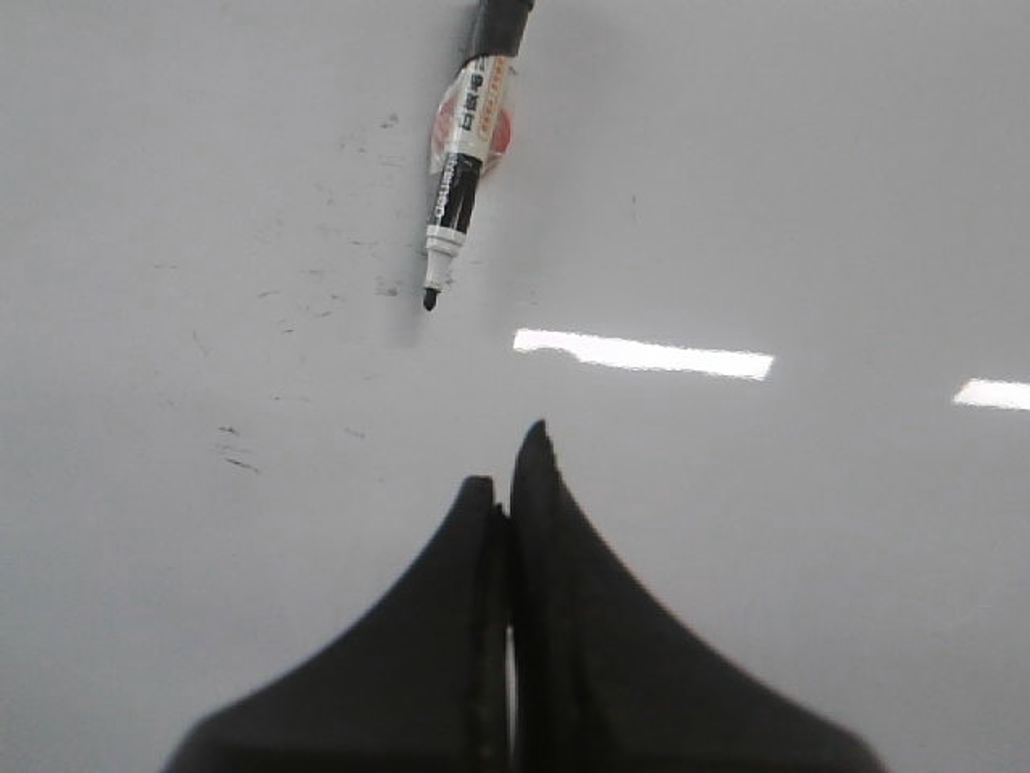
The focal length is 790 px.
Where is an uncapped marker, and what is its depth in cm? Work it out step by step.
Pixel: (467, 152)
Opposite edges: (430, 146), (501, 159)
Apparent size = √((501 - 430)² + (159 - 146)²) = 72 px
Real size ≈ 2.9 cm
Distance = focal length · real size / apparent size = 790 · 2.9 / 72 = 31.8 cm
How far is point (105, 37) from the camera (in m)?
0.314
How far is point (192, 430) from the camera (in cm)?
30.8
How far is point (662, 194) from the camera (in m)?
0.329
